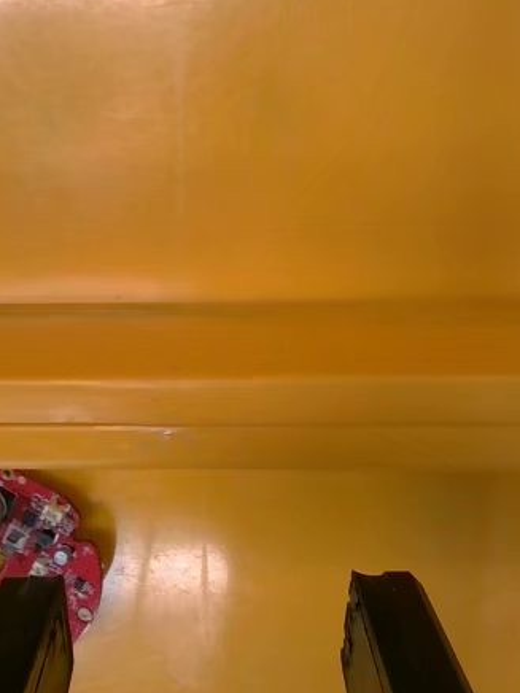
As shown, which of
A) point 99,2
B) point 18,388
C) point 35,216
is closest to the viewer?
point 18,388

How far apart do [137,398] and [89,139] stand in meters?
0.10

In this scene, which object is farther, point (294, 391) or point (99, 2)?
point (99, 2)

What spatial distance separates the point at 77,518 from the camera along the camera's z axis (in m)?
0.26

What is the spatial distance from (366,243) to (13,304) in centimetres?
13.9

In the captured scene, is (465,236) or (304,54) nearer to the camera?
(304,54)

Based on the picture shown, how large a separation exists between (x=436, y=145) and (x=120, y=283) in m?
0.13

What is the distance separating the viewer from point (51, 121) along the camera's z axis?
0.22m

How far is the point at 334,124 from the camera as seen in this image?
22.0cm

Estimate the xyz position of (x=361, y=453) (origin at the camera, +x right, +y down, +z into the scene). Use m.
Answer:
(0.030, 0.031, 0.190)

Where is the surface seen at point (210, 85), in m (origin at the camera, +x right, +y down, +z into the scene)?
(-0.017, -0.093, 0.214)

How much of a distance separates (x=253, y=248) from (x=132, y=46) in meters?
0.08

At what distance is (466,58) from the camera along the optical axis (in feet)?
0.70

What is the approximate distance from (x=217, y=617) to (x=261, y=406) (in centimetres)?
14.9

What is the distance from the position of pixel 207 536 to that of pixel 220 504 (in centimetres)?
1.7

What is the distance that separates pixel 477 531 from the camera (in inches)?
10.88

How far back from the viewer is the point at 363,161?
22.5cm

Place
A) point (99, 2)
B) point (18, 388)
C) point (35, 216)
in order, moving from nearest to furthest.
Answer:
point (18, 388)
point (99, 2)
point (35, 216)

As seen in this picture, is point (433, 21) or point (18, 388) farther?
point (433, 21)

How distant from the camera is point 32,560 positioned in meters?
0.26

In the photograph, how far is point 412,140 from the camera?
0.730 ft

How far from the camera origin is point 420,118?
0.722 feet

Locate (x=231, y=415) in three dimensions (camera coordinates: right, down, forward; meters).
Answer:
(-0.009, 0.020, 0.186)
